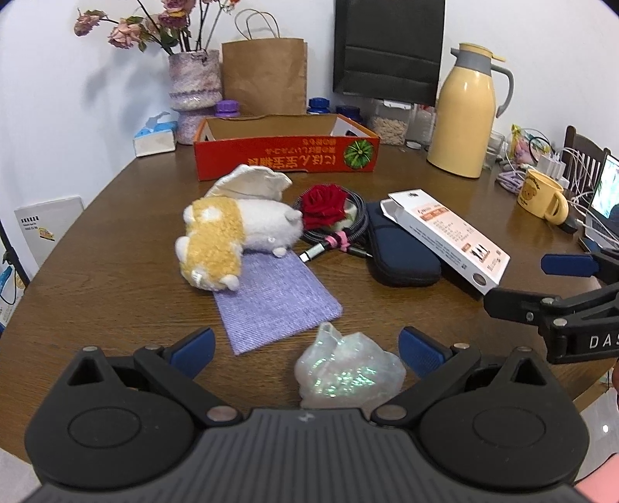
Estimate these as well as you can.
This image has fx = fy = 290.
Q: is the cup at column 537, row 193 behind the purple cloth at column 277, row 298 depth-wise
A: yes
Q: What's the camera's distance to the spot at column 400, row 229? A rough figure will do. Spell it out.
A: thirty-one centimetres
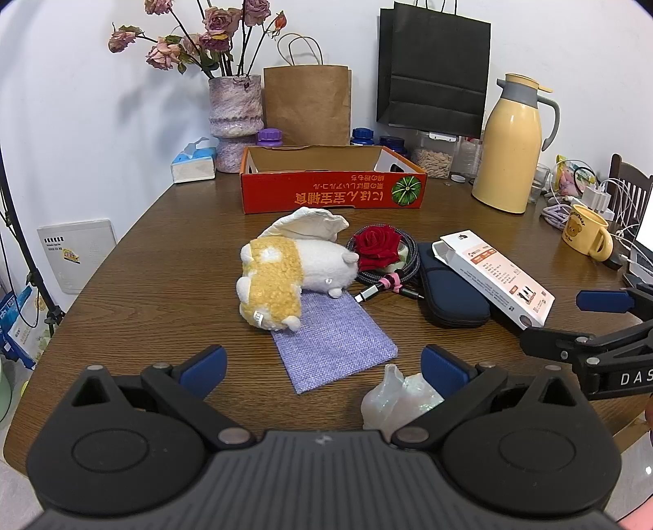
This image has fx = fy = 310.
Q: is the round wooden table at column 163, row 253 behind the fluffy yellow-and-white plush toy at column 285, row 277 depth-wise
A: yes
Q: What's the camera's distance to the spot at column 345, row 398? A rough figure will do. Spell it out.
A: twenty-two centimetres
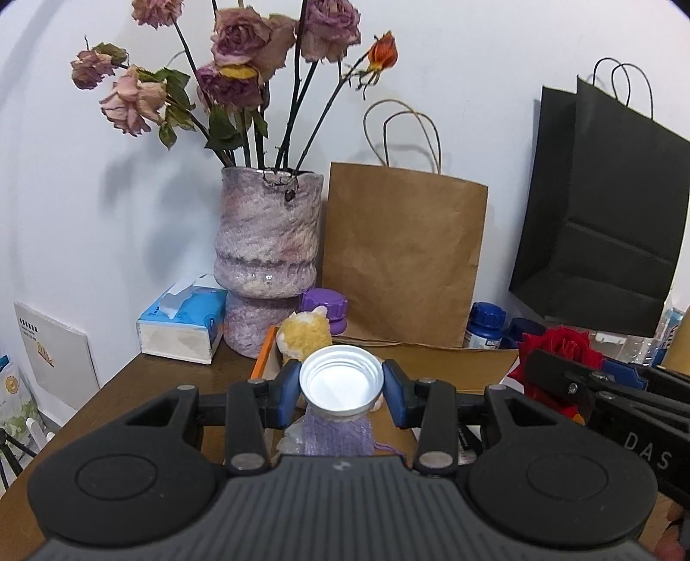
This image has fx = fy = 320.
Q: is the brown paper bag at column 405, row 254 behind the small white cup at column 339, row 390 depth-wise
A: yes
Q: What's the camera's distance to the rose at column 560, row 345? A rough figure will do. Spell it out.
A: fourteen centimetres
